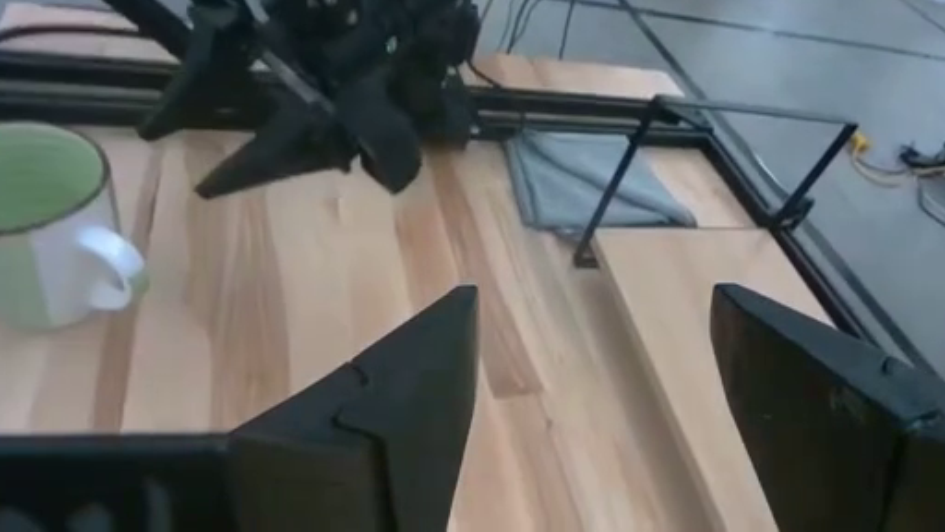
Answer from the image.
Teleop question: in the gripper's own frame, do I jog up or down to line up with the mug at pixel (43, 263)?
Down.
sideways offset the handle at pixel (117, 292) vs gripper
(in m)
Left by 0.256 m.
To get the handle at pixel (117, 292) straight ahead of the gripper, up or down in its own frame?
Down.
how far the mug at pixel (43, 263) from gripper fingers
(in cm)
33.8 cm.
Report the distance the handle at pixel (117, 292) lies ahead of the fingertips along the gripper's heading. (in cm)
20.7 cm.
